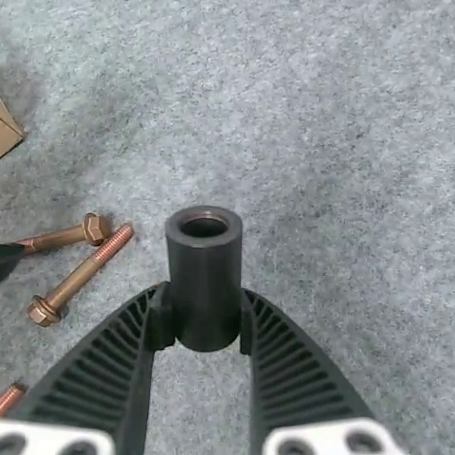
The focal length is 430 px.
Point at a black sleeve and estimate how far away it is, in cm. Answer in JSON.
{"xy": [202, 265], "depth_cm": 10.9}
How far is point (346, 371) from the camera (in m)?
0.206
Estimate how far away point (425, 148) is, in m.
0.240
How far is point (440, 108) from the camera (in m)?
0.247
